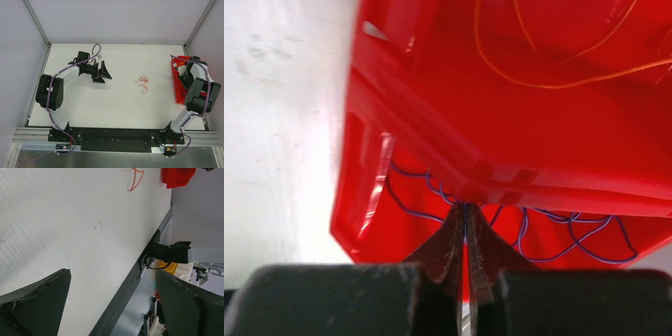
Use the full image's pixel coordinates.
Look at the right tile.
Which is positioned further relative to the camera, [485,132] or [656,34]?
[656,34]

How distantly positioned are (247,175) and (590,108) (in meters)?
0.193

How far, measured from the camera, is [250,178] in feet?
0.618

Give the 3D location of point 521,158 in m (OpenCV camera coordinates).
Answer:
(0.022, -0.003, 0.090)

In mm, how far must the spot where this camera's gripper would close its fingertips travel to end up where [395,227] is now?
58

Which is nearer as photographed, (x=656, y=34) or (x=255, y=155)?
(x=656, y=34)

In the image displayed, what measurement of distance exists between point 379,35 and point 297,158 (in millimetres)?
115

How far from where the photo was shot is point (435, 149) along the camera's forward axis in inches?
3.69

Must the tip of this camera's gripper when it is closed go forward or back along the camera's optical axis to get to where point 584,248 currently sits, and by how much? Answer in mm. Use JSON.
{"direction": "forward", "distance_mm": 48}

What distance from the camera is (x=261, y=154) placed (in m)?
0.176

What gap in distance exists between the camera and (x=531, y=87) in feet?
0.392

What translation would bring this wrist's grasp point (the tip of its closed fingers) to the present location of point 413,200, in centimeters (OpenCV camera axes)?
(-3.0, 0.2, 4.8)

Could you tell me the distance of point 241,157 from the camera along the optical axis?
176mm

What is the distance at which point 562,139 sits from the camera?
0.105 metres

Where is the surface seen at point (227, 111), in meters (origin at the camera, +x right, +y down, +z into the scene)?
(-0.106, -0.027, 0.153)

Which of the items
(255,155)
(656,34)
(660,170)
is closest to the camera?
(660,170)

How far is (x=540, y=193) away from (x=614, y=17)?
0.097 metres

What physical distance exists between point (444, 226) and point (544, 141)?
0.149 feet

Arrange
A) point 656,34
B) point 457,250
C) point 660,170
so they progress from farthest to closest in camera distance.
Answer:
point 656,34, point 660,170, point 457,250

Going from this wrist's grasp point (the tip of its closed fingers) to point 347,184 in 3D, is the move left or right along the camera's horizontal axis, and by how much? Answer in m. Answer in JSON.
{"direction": "left", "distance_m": 0.058}

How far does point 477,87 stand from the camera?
0.344ft

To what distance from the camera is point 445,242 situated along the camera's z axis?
92 millimetres

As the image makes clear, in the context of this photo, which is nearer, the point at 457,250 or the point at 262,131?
the point at 457,250

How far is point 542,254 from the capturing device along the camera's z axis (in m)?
0.211

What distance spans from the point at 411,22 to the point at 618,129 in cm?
9.5

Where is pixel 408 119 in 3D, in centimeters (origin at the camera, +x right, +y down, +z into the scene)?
(-1.2, -1.5, 9.6)

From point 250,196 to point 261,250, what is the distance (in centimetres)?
7.6
